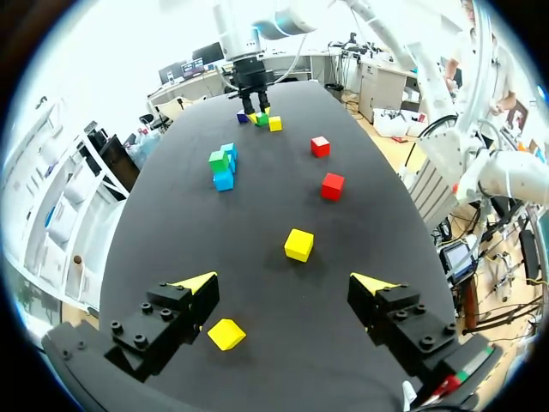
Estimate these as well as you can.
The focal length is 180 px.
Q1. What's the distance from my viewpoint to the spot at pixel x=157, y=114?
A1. 186 cm.

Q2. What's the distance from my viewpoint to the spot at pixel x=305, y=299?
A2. 21 cm.

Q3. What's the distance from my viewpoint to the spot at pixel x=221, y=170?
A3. 32 cm.

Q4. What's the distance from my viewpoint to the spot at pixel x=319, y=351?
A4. 17 cm.

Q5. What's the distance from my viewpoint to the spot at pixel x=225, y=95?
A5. 73 cm.

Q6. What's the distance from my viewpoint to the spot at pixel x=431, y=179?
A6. 47 cm.

